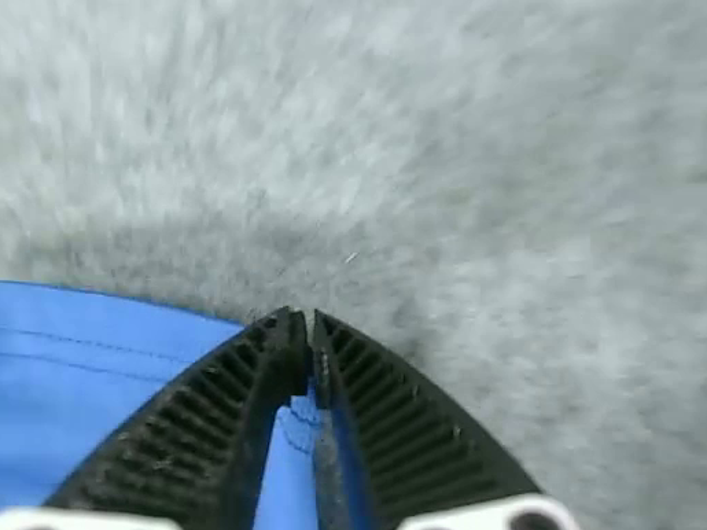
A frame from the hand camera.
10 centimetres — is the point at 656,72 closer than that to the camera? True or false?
false
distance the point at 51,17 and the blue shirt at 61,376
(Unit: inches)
Estimated: 3.7 inches.
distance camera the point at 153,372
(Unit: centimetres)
Maybe 15.3 centimetres.
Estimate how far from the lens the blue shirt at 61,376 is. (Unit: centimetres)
Looks like 15.4 centimetres.
